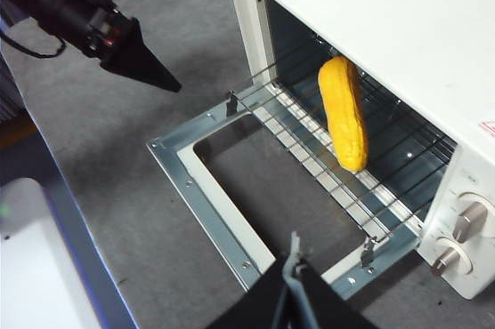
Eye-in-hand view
- If you tore the picture into two strips with a vertical tear separating the oven at pixel 464,183 from the corn at pixel 339,86, which strip would the corn at pixel 339,86 be on, the left or right strip?
= left
- For which would a laser rangefinder at the camera measure a shorter light flight time: the oven at pixel 464,183 or the corn at pixel 339,86?
= the oven
- If I'm facing the camera, should I look to my right or left of the oven at pixel 464,183 to find the corn at pixel 339,86?
= right
- Rotating the picture 90 degrees counterclockwise, which would sit farther left, the corn at pixel 339,86 or the oven at pixel 464,183?
= the corn
